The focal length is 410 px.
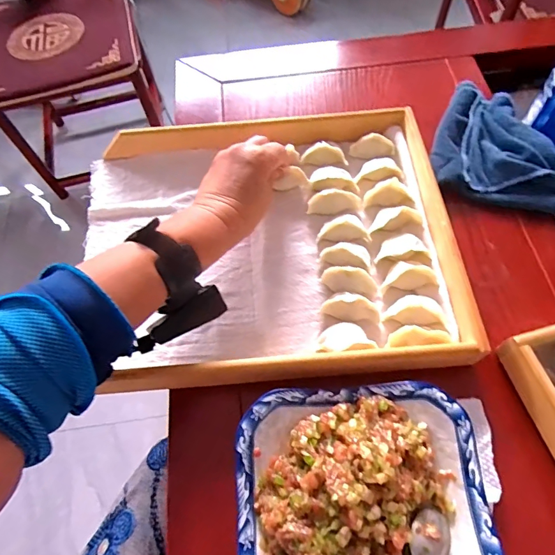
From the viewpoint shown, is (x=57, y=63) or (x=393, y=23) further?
(x=393, y=23)

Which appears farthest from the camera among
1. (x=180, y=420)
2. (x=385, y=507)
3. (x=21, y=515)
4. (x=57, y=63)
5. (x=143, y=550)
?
(x=57, y=63)

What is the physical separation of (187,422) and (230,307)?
0.113 m

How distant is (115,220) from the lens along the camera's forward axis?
479 millimetres

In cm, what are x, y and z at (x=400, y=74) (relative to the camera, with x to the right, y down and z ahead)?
(17.3, -28.7, 57.7)

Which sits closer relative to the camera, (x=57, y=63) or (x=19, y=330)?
(x=19, y=330)

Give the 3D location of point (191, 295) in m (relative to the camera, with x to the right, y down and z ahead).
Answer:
(-0.077, 0.016, 0.364)

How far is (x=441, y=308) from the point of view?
0.381 metres

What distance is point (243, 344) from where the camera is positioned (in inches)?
15.12

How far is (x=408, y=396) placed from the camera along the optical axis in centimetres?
33.6

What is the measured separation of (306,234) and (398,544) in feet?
0.945

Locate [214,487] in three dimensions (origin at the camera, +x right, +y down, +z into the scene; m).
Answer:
(-0.054, 0.181, 0.352)

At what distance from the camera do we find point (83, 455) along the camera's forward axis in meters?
1.014

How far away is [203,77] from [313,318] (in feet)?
1.326

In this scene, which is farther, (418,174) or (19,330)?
(418,174)

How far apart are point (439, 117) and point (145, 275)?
0.427m

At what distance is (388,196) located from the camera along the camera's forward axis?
446mm

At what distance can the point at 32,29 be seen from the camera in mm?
1102

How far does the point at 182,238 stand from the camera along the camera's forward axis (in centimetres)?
34.0

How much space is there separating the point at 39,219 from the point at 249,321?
2062 millimetres

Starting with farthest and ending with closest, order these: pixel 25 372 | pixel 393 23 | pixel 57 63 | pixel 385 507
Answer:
1. pixel 393 23
2. pixel 57 63
3. pixel 385 507
4. pixel 25 372

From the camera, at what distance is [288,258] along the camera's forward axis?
16.96 inches

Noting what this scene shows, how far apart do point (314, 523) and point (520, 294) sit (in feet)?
0.980
